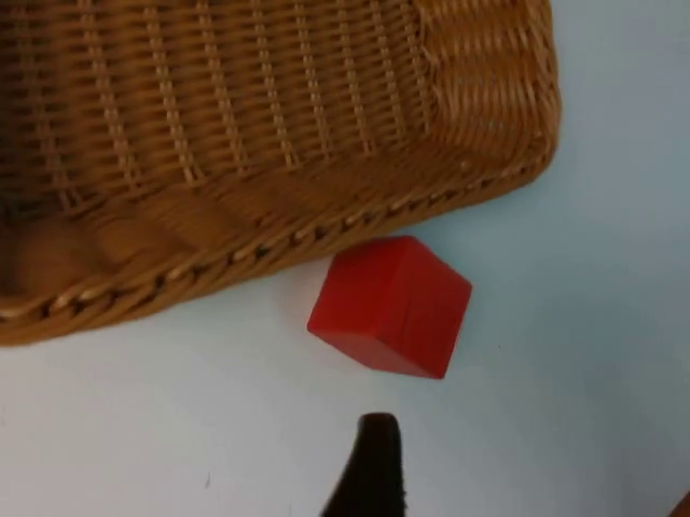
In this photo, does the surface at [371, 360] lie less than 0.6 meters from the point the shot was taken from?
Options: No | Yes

Yes

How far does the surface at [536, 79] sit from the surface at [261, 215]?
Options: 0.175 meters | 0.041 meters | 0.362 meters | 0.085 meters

0.175 meters

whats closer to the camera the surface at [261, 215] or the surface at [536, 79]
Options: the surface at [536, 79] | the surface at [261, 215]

the surface at [261, 215]

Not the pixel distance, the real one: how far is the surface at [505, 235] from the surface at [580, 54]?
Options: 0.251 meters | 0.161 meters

0.161 meters

